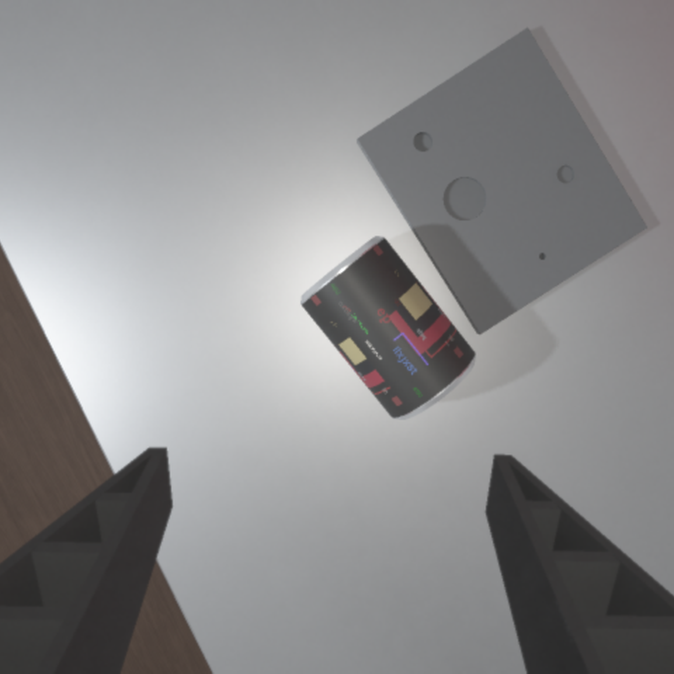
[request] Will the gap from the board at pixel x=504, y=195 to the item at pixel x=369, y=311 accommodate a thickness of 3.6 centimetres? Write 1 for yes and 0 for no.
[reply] 0
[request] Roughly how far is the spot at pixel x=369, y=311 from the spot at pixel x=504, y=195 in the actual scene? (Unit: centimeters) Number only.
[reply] 14.4
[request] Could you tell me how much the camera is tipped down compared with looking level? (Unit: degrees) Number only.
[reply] 86
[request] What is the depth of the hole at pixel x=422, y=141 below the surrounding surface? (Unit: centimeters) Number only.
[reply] 0.7
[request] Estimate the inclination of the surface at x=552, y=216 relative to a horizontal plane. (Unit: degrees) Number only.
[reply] 0
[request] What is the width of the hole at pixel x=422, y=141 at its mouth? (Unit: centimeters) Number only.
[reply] 1.4
